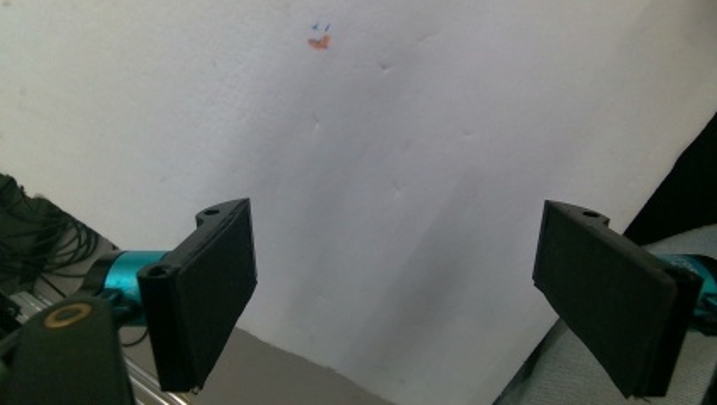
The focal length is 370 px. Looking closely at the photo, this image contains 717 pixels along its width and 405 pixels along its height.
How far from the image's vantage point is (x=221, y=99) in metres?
0.166

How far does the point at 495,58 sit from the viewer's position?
0.146 metres

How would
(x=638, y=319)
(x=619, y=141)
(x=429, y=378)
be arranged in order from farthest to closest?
(x=429, y=378) → (x=619, y=141) → (x=638, y=319)

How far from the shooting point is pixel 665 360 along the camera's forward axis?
0.213 ft

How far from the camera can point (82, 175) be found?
183 millimetres

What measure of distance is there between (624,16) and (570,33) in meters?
0.020

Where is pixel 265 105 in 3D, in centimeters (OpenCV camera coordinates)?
(-4.1, -4.3, 16.3)

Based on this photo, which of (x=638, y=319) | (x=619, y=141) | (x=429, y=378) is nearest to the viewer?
(x=638, y=319)

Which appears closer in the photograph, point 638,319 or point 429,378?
point 638,319

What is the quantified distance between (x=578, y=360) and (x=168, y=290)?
158 millimetres

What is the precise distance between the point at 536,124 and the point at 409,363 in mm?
117

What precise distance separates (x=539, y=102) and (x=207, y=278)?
0.448 ft

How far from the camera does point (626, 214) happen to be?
14.5cm

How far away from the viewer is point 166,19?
0.167 m

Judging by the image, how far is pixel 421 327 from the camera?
0.164 meters

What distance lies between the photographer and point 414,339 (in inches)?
6.49

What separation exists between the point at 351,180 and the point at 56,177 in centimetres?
15.2

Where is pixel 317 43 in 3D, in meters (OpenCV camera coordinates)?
(-0.017, -0.068, 0.157)

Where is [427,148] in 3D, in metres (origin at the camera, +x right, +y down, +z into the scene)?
(0.029, -0.023, 0.154)

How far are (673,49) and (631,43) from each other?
0.58 inches

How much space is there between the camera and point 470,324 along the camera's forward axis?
16.0cm

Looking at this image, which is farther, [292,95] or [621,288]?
[292,95]
